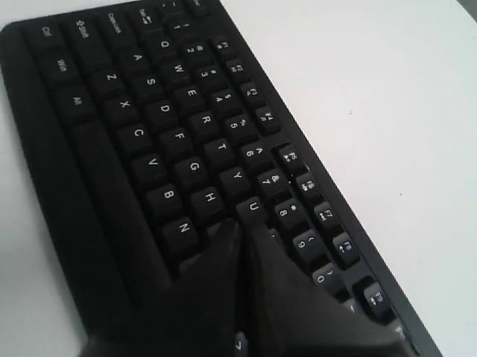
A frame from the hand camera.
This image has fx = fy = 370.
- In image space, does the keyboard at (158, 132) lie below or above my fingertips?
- In the frame, the keyboard at (158, 132) is above the fingertips.
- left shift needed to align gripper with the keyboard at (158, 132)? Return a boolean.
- True
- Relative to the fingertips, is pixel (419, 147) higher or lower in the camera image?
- Pixel (419, 147) is higher in the camera image.
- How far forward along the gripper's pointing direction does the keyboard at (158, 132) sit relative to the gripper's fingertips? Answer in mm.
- 94 millimetres ahead.
